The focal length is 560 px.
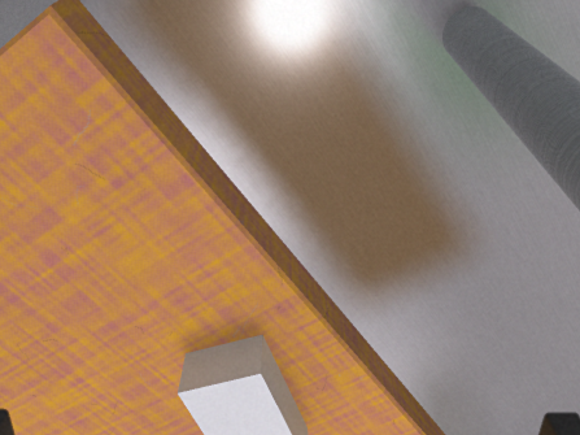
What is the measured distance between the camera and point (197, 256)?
27.4 centimetres

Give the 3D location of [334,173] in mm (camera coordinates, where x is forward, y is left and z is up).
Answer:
(1133, -88, 88)

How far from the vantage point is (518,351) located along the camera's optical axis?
1.399m

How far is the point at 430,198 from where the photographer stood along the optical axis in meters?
1.164

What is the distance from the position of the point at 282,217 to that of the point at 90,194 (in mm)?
935

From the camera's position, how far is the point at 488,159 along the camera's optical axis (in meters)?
1.118

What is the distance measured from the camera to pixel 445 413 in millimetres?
1523

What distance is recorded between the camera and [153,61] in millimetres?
1014

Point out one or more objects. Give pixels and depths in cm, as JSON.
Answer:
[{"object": "block", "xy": [245, 409], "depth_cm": 29.2}]

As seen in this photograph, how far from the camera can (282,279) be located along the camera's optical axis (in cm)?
28.2

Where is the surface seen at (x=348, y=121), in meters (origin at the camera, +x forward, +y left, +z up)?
(1.075, -0.111, 0.181)

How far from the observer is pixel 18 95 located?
0.758 ft

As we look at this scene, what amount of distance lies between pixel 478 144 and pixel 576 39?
0.241 metres

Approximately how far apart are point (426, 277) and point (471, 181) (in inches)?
9.93
